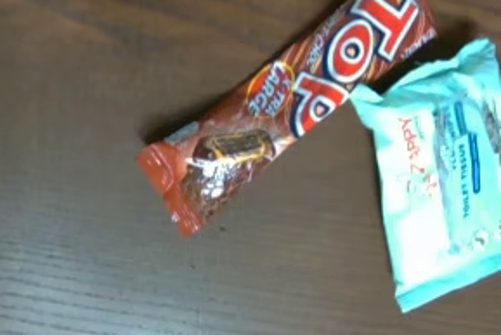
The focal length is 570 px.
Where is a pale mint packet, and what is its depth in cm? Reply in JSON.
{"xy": [437, 120], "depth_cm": 27.9}
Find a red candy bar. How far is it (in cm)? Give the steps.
Location: (210, 157)
Edge pixels: (271, 62), (318, 122)
Size in the image = √((318 - 271)² + (122 - 62)²) = 76 px
Actual size ≈ 4.1 cm
Depth = focal length × actual size / size in the image = 570 × 4.1 / 76 = 30.8 cm
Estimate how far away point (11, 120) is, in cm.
29.4
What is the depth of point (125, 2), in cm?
29.1
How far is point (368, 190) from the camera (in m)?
0.318
